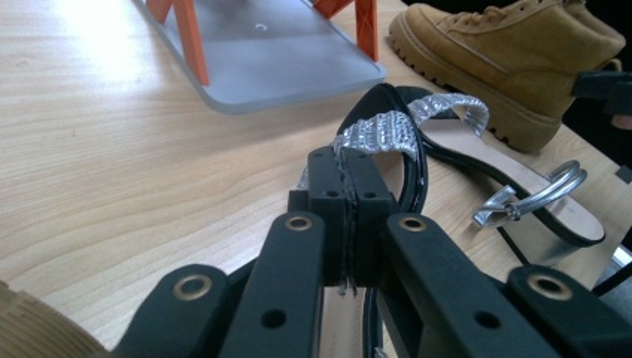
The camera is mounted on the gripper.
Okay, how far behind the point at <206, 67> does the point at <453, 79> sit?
Roughly 129 millimetres farther from the camera.
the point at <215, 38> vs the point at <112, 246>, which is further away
The farther one is the point at <215, 38>.
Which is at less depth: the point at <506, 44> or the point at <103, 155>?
The point at <103, 155> is nearer the lens.
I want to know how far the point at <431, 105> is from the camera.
Around 339 millimetres.
